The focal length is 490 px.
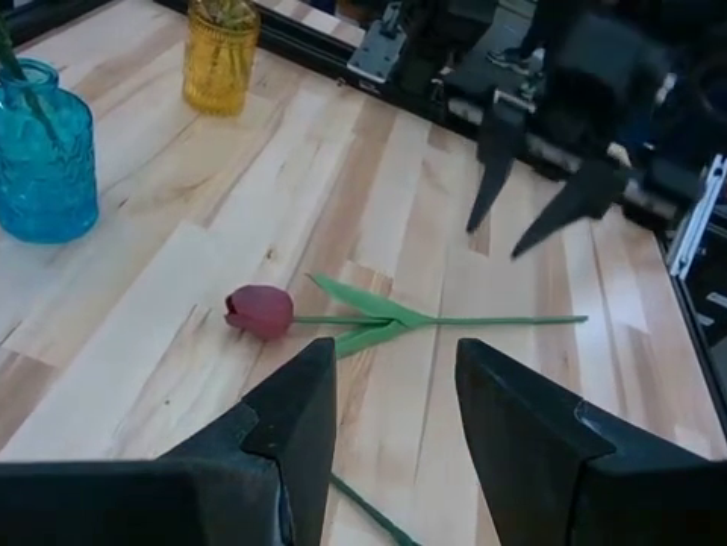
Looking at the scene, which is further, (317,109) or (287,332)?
(317,109)

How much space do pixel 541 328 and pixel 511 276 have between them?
0.196ft

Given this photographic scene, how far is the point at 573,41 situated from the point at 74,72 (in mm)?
434

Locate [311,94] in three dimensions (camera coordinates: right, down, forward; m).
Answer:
(-0.062, -0.209, 0.576)

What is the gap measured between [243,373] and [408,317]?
14.2 cm

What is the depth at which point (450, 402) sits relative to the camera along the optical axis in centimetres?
35.6

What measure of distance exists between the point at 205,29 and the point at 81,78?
0.426 ft

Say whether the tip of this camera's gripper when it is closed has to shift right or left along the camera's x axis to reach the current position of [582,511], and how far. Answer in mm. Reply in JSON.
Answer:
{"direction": "right", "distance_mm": 19}

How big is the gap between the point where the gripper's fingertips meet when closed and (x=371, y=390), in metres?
0.24

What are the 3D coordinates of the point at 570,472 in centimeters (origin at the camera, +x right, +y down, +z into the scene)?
(2.6, 2.5, 6.1)

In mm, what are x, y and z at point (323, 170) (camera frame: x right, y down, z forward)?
(-40, -101, 486)

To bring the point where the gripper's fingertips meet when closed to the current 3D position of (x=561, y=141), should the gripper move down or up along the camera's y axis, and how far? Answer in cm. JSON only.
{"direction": "up", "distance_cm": 10.6}

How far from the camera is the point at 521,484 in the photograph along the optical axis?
0.07m

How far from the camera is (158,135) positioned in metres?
0.44

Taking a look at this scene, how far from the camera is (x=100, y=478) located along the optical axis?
0.04 m

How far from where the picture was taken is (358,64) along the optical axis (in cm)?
62.4

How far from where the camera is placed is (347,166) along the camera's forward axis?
0.51m

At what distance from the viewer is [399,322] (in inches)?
15.25

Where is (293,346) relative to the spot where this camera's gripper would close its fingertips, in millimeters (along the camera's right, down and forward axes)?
(-57, 31, 231)

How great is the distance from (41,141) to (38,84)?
0.105 feet

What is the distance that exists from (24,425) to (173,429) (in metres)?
0.07

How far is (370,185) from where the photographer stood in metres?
0.50

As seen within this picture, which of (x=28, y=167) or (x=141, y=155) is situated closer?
(x=28, y=167)

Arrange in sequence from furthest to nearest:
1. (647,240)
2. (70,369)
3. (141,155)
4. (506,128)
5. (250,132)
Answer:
1. (647,240)
2. (250,132)
3. (141,155)
4. (506,128)
5. (70,369)

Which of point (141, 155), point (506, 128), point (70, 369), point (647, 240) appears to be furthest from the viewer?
point (647, 240)

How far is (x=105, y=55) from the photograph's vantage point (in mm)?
491

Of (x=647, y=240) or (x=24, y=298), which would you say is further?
(x=647, y=240)
